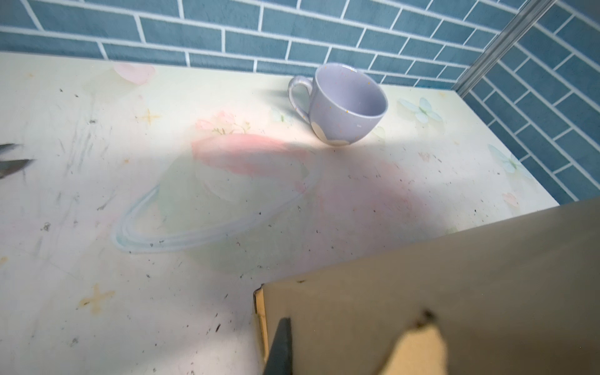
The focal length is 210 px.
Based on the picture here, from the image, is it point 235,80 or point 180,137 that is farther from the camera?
point 235,80

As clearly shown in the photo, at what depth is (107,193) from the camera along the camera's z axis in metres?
0.223

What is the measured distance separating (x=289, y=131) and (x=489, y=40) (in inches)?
25.92

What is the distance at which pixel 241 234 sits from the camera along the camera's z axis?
240 millimetres

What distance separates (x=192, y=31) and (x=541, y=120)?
0.823 metres

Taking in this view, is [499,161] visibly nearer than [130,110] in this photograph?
No

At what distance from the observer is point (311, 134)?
35.5 centimetres

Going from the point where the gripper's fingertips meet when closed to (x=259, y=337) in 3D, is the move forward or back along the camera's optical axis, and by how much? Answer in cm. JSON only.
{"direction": "forward", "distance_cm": 10.2}

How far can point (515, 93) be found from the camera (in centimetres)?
57.1

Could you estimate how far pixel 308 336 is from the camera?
0.234 feet

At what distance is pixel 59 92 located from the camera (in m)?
0.268

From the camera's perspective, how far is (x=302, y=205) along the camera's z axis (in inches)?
11.07

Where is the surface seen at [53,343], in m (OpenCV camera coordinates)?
(-0.184, 0.102, 0.160)

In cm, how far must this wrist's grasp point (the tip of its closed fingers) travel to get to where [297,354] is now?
2.3

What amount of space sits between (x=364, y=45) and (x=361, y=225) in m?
0.403

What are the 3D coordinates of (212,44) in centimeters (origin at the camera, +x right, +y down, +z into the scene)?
(-14.4, -26.1, 37.5)

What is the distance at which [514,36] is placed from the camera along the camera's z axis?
0.548 metres

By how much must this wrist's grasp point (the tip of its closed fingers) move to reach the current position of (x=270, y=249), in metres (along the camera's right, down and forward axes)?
(-0.027, 0.002, 0.145)

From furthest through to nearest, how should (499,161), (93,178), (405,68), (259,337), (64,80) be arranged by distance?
1. (405,68)
2. (499,161)
3. (64,80)
4. (93,178)
5. (259,337)

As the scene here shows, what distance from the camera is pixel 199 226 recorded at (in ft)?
0.761

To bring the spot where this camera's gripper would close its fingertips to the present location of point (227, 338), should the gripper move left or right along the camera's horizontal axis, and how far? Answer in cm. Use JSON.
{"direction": "left", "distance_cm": 6.0}

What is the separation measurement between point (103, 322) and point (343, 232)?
0.830 ft

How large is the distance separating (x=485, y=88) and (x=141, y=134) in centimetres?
88.1

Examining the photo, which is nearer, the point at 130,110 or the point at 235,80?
the point at 130,110

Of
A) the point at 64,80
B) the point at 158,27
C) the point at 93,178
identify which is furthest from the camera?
the point at 158,27

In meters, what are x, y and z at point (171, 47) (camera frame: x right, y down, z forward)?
(-0.206, -0.244, 0.356)

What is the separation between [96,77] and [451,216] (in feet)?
1.899
